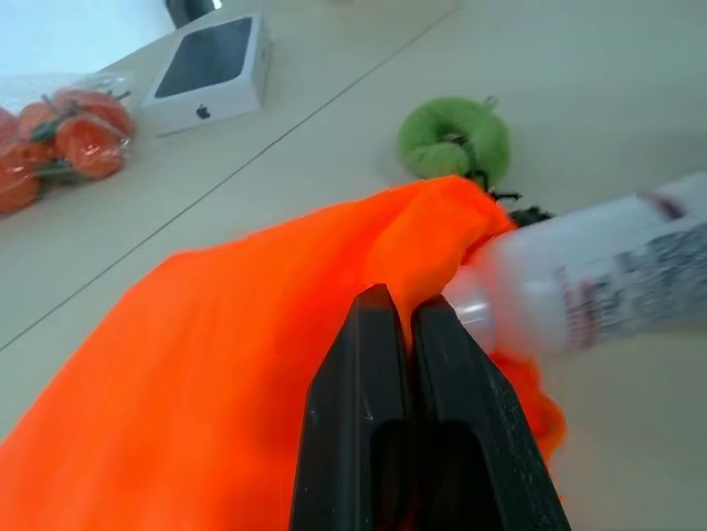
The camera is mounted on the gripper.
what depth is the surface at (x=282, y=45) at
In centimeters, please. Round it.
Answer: 47
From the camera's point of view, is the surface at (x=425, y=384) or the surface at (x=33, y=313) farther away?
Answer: surface at (x=33, y=313)
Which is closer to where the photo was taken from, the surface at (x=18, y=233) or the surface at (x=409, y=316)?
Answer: surface at (x=409, y=316)
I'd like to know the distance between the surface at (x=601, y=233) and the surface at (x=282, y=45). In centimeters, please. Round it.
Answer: 45
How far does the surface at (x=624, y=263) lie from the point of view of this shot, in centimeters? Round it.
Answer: 10
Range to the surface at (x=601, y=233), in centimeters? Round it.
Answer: 11
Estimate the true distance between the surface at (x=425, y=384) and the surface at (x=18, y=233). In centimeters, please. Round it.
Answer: 36
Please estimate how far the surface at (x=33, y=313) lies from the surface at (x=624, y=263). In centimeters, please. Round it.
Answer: 28
